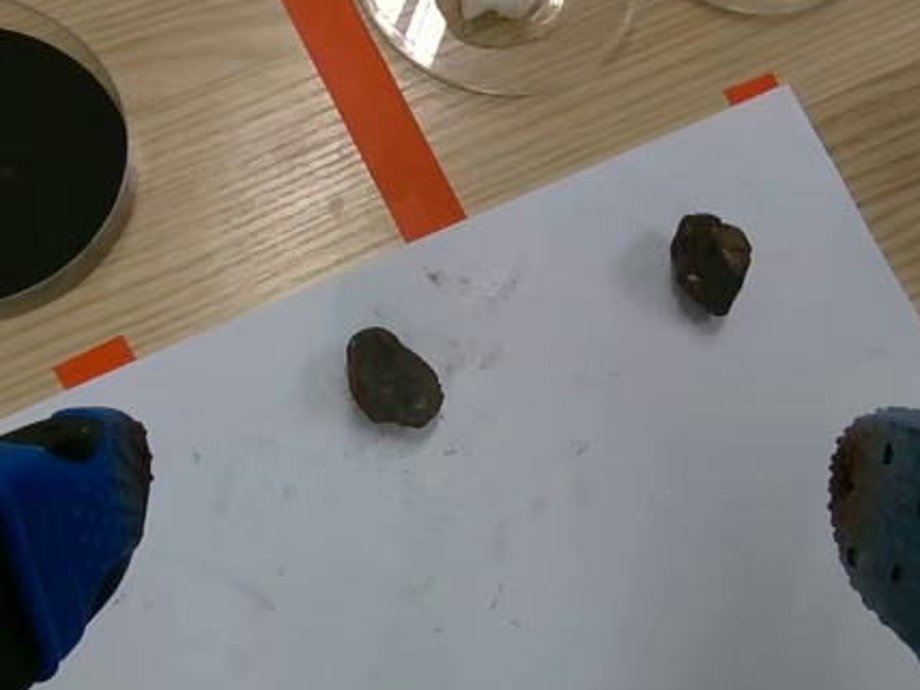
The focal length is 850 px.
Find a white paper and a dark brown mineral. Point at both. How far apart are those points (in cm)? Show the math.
White paper: at (529, 676), depth: about 22.6 cm
Dark brown mineral: at (396, 390), depth: about 21.8 cm
Gap in the image plane: about 8.4 cm
Depth gap = 22.6 - 21.8 = 0.8 cm
Distance = sqrt(gap in the image plane^2 + depth gap^2) = sqrt(8.4^2 + 0.8^2) = 8.4 cm
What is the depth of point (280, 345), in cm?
23.2
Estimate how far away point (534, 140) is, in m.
0.254
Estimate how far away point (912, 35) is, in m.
0.282
